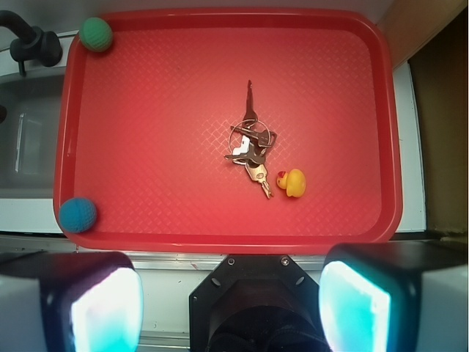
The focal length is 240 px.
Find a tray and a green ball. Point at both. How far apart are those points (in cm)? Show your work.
Tray: pixel (366, 110), depth: about 31.5 cm
Green ball: pixel (96, 34), depth: about 32.0 cm
Difference in the image plane: about 38.6 cm
Depth difference = 32.0 - 31.5 = 0.5 cm
Straight-line distance = sqrt(difference in the image plane^2 + depth difference^2) = sqrt(38.6^2 + 0.5^2) = 38.6 cm
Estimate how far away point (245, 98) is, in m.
0.319
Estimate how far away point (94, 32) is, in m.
0.319
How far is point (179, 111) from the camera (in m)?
0.322
